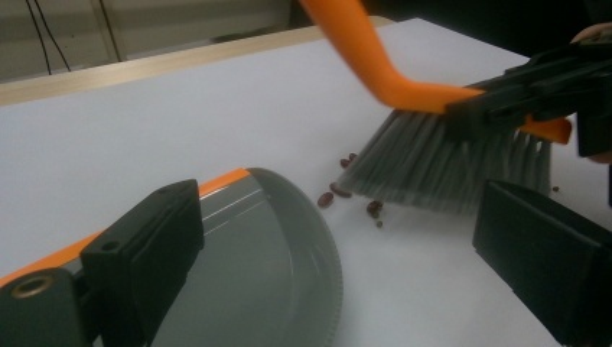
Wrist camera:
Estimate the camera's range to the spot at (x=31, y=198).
20.9 centimetres
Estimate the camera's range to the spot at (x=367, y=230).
21.7 centimetres
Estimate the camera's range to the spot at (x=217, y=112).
30.9 centimetres
